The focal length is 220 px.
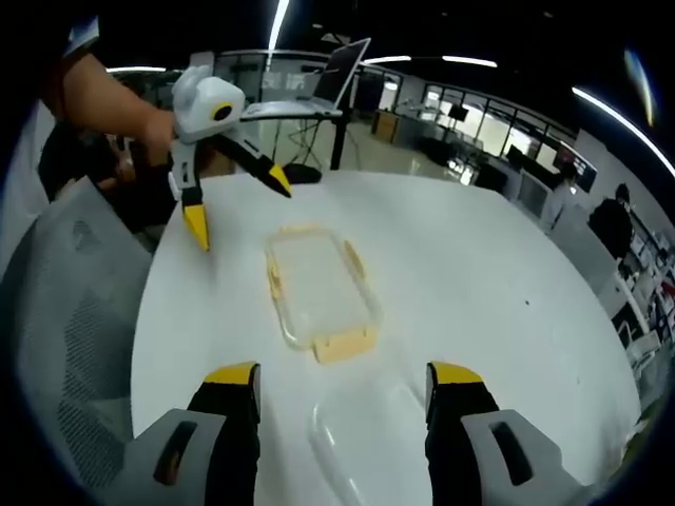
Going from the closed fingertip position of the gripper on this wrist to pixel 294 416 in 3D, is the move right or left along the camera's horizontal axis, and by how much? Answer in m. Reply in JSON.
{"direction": "left", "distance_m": 0.050}

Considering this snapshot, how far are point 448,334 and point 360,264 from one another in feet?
0.466

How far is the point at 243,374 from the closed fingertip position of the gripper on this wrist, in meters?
0.070

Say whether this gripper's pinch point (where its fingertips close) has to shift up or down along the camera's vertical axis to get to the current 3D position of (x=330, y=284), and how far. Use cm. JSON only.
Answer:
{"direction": "up", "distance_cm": 2.4}

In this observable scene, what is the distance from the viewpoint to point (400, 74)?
3.865 meters

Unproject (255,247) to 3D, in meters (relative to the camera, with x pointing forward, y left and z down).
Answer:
(0.297, 0.119, -0.016)

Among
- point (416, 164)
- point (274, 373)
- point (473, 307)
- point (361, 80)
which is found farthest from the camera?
point (361, 80)

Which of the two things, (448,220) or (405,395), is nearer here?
(405,395)

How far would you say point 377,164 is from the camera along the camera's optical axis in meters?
2.902

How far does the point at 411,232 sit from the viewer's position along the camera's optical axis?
1.297 ft

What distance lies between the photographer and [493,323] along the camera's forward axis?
26.1 centimetres

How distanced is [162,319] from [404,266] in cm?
32.8

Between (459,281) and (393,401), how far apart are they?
0.219m

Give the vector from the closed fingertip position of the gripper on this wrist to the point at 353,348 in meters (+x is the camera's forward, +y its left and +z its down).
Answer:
(0.083, -0.002, 0.035)

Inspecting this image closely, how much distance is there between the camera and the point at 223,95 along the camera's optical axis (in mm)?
157

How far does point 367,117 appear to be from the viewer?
4.432m

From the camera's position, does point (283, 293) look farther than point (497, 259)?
No

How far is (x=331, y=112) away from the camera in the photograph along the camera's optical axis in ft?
1.630

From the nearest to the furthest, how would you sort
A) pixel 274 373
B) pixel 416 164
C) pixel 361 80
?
pixel 274 373
pixel 416 164
pixel 361 80

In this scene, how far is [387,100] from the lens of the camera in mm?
4212

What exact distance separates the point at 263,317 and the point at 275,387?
77 mm

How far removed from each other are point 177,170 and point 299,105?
0.544 m

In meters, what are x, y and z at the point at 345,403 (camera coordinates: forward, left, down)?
(0.169, -0.004, 0.129)

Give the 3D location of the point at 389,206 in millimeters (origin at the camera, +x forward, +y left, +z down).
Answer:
(457, -104, -111)

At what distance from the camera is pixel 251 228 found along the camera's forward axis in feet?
1.069

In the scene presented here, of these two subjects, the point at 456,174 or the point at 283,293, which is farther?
the point at 456,174
